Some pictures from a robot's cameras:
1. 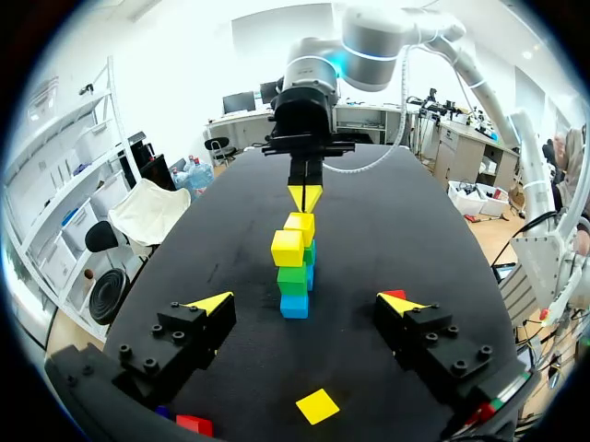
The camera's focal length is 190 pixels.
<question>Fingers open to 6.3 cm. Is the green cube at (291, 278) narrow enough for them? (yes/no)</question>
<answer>yes</answer>
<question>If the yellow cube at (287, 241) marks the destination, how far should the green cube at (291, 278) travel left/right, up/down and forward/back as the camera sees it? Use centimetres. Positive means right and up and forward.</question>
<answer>[-0.4, 4.0, 0.4]</answer>
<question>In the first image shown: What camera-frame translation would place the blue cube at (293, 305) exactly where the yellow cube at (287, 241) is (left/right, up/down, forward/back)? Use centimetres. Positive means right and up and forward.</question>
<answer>[-0.5, 7.5, 0.0]</answer>
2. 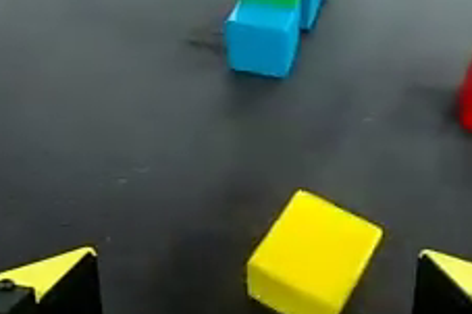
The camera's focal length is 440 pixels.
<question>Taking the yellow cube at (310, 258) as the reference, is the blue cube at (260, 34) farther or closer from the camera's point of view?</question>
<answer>farther</answer>
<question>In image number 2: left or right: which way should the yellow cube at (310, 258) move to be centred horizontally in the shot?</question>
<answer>left</answer>
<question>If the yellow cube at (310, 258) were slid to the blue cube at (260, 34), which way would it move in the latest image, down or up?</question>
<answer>up</answer>
